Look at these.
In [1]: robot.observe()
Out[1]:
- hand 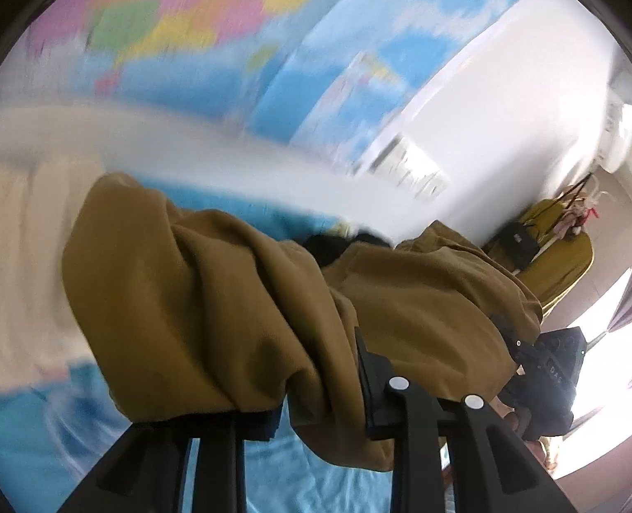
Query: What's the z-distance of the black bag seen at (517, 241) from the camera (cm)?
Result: 88.2 centimetres
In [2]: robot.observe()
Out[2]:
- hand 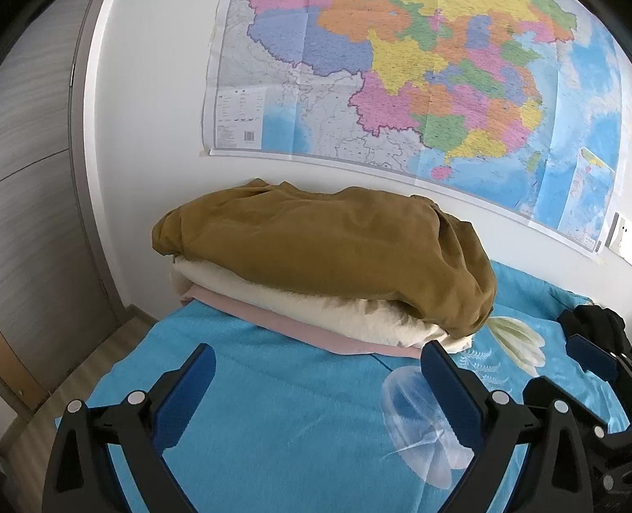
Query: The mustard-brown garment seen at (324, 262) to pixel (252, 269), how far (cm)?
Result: 7.4 centimetres
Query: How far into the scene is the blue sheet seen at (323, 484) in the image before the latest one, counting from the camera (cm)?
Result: 22.2 centimetres
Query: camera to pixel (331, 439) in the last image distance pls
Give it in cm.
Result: 17.5 centimetres
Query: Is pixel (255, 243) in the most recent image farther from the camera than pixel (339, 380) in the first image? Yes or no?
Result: Yes
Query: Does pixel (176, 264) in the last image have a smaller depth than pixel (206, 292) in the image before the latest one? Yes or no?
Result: No
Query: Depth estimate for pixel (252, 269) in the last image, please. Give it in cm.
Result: 25.3 centimetres
